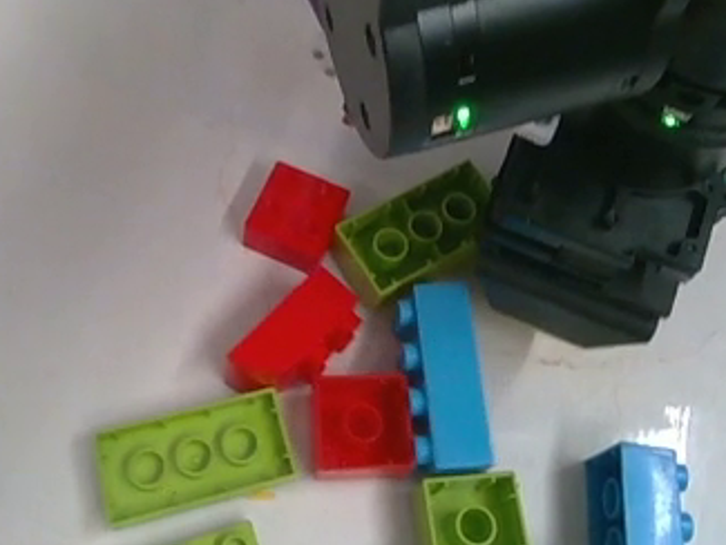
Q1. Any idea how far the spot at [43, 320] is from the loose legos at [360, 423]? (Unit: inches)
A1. 4.8

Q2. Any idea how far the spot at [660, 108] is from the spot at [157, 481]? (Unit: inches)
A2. 7.6

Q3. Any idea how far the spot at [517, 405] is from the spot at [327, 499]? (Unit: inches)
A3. 3.1

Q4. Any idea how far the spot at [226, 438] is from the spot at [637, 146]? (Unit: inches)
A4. 6.4

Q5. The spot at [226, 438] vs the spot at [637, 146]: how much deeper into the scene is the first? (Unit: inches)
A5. 2.2

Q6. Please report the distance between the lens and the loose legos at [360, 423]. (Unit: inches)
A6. 12.0

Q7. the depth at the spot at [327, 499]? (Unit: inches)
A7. 12.3

